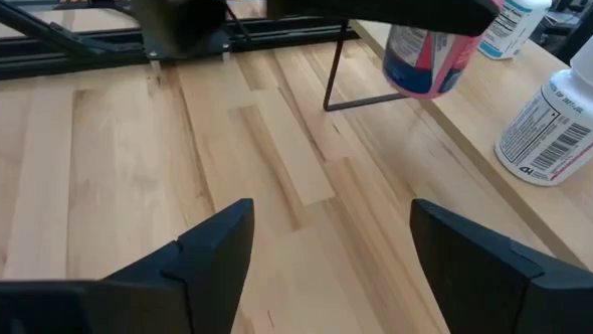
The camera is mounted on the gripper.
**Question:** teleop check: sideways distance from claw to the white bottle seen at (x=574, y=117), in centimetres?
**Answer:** Right 14.5 centimetres.

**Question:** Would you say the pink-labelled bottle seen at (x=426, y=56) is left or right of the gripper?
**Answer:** Right.

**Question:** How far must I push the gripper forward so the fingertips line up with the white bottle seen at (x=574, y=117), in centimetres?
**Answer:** 8.7 centimetres.

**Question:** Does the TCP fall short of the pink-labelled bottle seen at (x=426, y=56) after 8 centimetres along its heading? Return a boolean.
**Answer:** False

